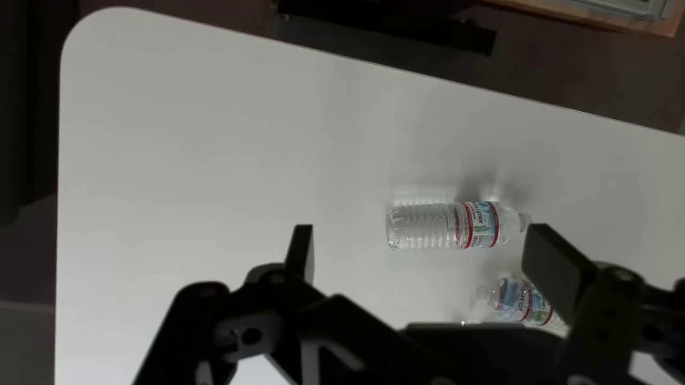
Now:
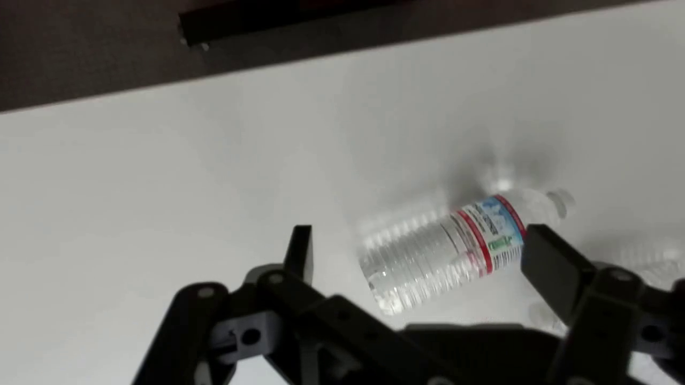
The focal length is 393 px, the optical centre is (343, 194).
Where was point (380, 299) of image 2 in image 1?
[397, 236]
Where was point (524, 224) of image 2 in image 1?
[499, 224]
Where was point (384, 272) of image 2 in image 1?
[407, 221]
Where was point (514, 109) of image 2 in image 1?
[518, 154]
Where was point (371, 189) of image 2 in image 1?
[412, 169]
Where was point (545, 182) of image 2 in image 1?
[520, 204]
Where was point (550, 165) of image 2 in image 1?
[526, 198]
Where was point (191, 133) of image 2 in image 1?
[318, 89]
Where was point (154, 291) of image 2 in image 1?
[249, 181]
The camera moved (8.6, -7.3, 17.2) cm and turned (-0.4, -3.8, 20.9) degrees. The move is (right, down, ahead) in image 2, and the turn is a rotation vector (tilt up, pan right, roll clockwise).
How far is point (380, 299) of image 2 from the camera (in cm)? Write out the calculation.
Same point in image 1: (397, 236)
Lens distortion: small
With the camera's turn undone = (397, 236) rotated by (0.4, 3.8, -20.9) degrees = (434, 207)
Parallax in y = 207 − 299 = -92 px
Pixels from centre = 207 − 194 = 13 px
Depth = (focal length × move down − pixels from centre × move ahead) ÷ parallax = (393 × (-7.3) − 13 × 17.2) ÷ (-92) = (-2868.9 − 223.6) ÷ (-92) = -3092.5 ÷ (-92) = 33.6 cm
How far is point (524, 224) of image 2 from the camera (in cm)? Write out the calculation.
Same point in image 1: (499, 224)
Lens distortion: small
With the camera's turn undone = (499, 224) rotated by (0.4, 3.8, -20.9) degrees = (529, 158)
Parallax in y = 158 − 224 = -66 px
Pixels from centre = 158 − 194 = -36 px
Depth = (focal length × move down − pixels from centre × move ahead) ÷ parallax = (393 × (-7.3) − (-36) × 17.2) ÷ (-66) = (-2868.9 − (-619.2)) ÷ (-66) = -2249.7 ÷ (-66) = 34.1 cm
